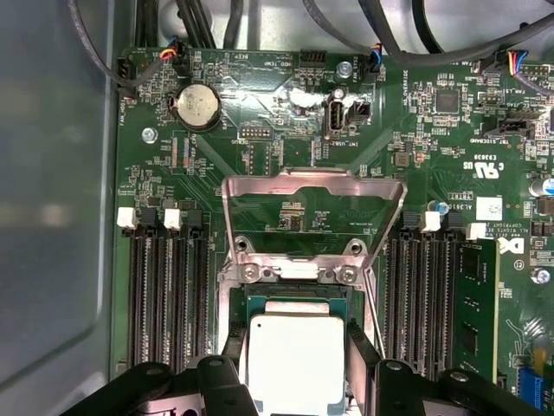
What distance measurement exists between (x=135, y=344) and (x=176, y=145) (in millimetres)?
98

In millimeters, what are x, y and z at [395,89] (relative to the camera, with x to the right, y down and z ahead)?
(59, -62, 169)

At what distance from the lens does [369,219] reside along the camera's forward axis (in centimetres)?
16.8

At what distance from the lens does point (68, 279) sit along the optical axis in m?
0.134

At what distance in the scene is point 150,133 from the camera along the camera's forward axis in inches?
6.55

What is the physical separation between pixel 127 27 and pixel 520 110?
203 millimetres

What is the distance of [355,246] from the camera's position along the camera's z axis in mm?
168

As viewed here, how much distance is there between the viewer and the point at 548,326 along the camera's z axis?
0.169 meters

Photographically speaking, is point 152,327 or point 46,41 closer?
point 46,41

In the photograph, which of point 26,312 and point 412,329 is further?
point 412,329

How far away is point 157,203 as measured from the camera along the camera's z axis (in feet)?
0.547

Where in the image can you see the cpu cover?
(312,184)

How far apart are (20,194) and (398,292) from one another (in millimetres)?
158

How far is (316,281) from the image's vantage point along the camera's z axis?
16.5 centimetres

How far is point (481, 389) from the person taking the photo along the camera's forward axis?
0.096m

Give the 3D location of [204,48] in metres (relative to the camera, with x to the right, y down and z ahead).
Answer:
(-0.037, -0.088, 0.180)

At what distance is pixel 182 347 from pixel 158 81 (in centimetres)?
12.9
